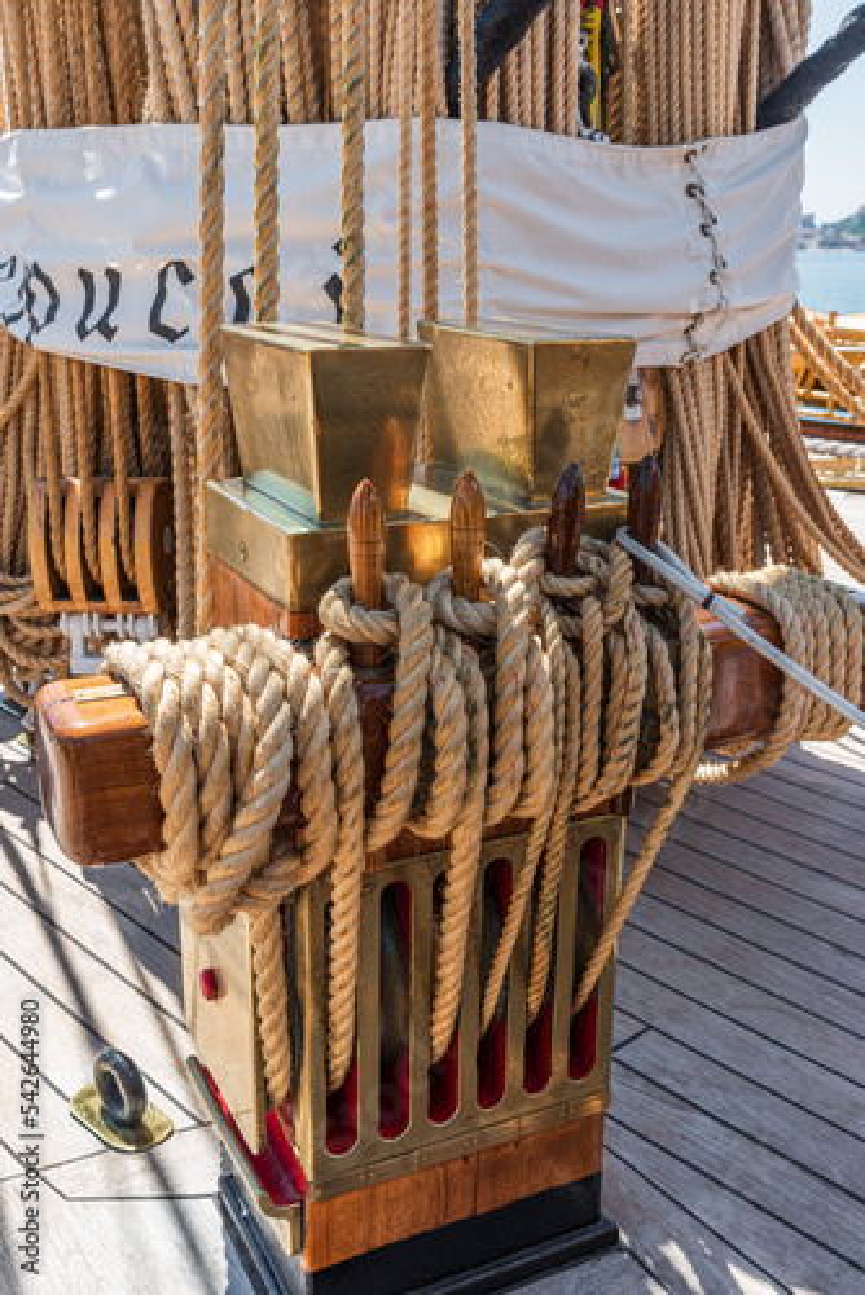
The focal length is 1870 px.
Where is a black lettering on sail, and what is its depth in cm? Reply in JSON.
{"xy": [164, 296], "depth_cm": 311.0}
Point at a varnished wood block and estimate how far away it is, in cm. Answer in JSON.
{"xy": [451, 1192], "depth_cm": 190.8}
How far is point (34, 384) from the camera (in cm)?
342.2
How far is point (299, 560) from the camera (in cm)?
165.6
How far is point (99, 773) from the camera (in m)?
1.52
